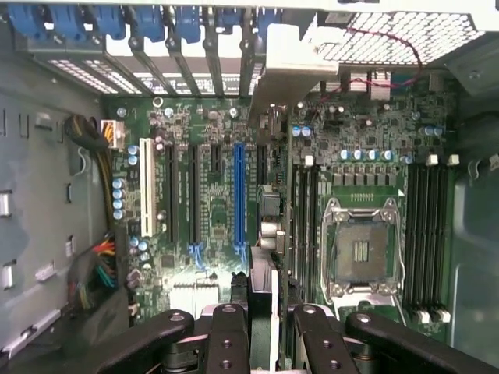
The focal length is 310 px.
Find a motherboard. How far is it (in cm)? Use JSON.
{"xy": [201, 177], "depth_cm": 28.1}
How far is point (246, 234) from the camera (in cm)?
28.5
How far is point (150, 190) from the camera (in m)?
0.268
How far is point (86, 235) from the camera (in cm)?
24.5
